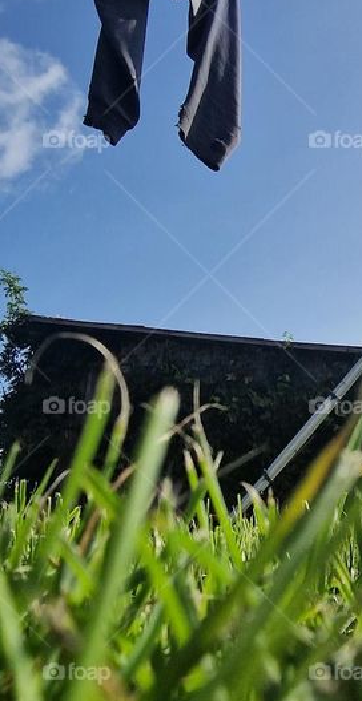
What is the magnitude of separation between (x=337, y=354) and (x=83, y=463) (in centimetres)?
777

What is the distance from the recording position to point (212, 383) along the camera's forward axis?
7.82m

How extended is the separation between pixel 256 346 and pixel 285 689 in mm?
7749

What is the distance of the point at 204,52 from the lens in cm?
432

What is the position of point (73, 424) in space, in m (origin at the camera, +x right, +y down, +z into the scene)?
(-0.92, 0.64, 6.94)

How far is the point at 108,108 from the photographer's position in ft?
13.1

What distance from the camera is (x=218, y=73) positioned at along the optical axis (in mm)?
4510

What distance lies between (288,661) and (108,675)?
0.28ft

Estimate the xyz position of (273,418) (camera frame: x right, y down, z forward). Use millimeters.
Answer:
(846, 625, 7618)

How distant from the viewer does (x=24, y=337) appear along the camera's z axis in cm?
797

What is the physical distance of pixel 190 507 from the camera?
417mm

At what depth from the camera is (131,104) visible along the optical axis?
407 cm

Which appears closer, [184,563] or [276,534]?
[276,534]

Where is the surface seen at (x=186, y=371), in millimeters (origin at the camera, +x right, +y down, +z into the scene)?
(53, 204, 7869)

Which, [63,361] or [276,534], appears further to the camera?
[63,361]

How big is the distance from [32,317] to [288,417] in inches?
105

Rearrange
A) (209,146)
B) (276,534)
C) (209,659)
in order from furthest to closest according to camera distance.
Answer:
(209,146) → (209,659) → (276,534)

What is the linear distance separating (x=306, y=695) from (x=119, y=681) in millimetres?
61

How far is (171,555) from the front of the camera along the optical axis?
41 cm

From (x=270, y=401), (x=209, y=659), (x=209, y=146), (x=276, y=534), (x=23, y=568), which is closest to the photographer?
(x=276, y=534)

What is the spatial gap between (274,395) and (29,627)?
24.5 feet

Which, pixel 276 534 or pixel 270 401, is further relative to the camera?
pixel 270 401

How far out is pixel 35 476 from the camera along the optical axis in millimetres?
6504
